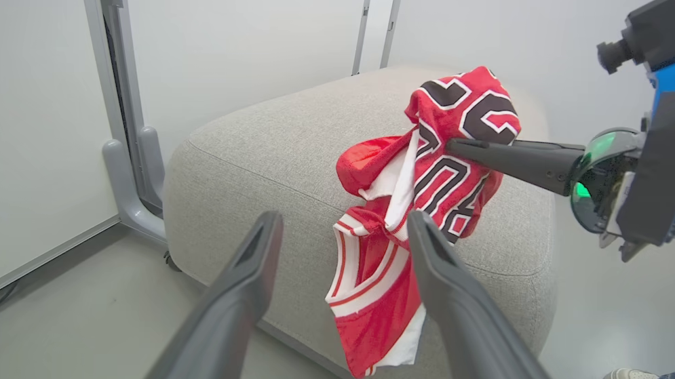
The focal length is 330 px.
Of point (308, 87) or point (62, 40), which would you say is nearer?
point (62, 40)

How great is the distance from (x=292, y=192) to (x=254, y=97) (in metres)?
0.675

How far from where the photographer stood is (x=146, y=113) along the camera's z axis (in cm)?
69.7

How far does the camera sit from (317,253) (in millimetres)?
382

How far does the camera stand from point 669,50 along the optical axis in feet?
0.421

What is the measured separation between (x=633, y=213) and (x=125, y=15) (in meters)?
0.744

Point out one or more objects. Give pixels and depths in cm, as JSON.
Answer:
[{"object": "grey seat", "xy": [275, 140], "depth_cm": 46.5}]

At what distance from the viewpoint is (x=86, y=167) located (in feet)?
2.026

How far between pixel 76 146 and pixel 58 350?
34.2cm

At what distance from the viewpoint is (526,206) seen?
40.2 cm

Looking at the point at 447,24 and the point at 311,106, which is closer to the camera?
the point at 311,106

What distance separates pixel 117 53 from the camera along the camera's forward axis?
600mm

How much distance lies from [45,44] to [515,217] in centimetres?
69.9

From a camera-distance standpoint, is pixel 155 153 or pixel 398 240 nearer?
pixel 398 240

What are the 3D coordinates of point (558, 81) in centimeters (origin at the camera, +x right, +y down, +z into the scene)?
(76.5, -37.7, 110.0)

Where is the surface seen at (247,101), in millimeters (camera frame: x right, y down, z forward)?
(-255, -252, 964)

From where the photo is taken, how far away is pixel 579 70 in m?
1.060

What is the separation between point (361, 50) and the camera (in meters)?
1.471
